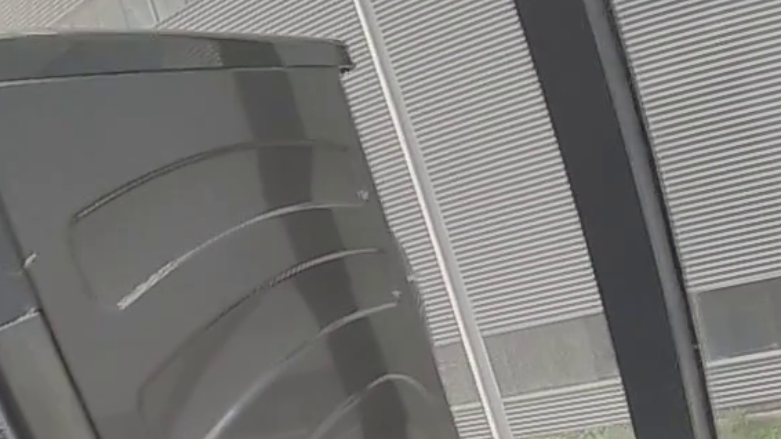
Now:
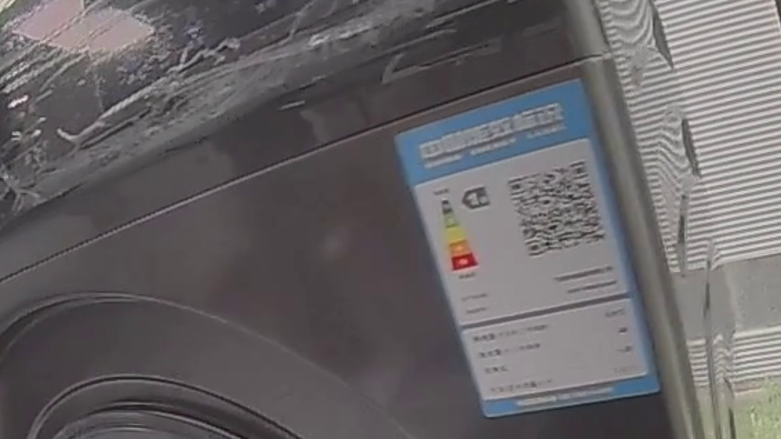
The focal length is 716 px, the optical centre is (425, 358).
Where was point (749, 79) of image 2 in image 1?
[537, 175]
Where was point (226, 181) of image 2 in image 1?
out of view
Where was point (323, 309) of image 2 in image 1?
out of view
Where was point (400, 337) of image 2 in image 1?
out of view
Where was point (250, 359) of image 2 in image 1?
out of view
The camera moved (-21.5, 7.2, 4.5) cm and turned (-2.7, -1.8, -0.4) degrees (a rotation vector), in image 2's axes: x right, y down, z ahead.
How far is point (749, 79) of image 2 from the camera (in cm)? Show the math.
In image 1: (537, 175)
Lens distortion: too large to triangulate
Estimated depth ≈ 74.7 cm
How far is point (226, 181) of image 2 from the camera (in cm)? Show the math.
In image 1: out of view, so can't triangulate
Estimated depth ≈ 27.5 cm
